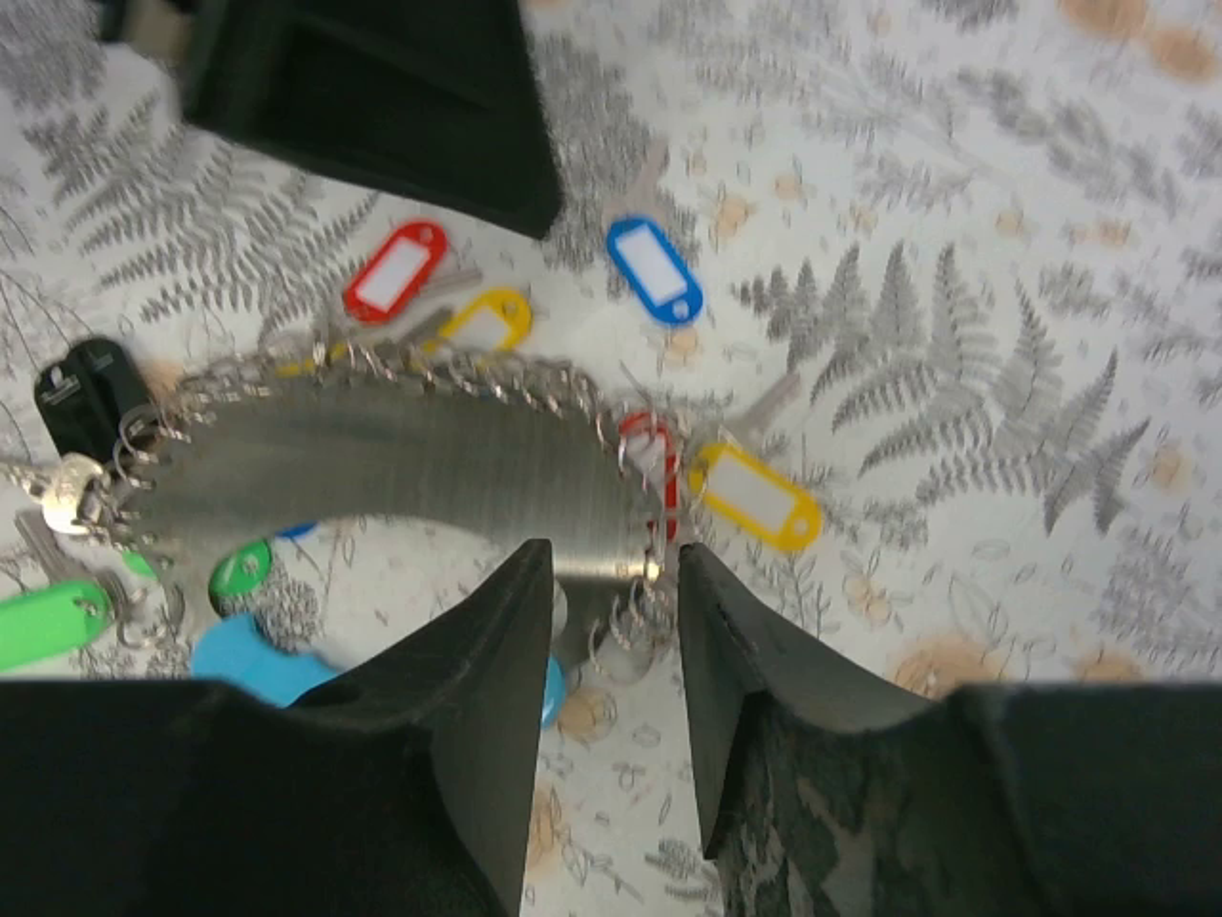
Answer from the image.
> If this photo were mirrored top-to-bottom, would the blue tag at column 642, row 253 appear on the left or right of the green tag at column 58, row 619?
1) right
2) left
1) right
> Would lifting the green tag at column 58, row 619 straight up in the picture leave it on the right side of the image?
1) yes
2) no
2) no
